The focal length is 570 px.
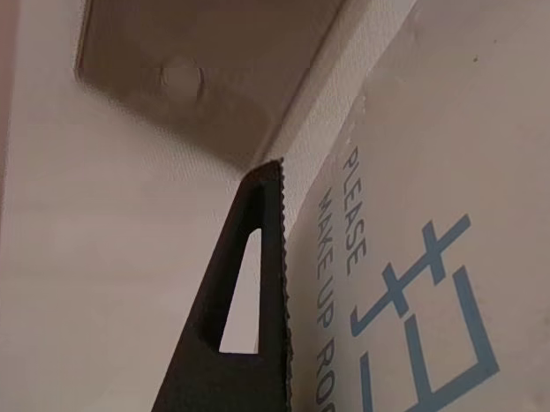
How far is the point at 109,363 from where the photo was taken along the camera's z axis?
301 mm

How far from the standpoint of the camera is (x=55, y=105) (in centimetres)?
20.3

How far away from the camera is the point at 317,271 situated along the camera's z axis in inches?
4.88

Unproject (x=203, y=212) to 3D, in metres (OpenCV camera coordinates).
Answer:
(-0.026, 0.002, 0.203)

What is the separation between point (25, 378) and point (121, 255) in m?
0.18

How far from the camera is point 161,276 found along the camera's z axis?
0.774 feet

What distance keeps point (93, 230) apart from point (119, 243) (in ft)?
0.04

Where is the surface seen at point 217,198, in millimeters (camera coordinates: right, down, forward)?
(-20, -2, 197)

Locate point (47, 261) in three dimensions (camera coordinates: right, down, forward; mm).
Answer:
(-110, 27, 266)

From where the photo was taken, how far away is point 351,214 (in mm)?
120

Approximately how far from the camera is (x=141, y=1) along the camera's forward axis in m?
0.16

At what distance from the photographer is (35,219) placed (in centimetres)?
25.1

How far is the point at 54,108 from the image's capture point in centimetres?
20.5

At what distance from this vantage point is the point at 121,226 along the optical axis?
0.23 meters
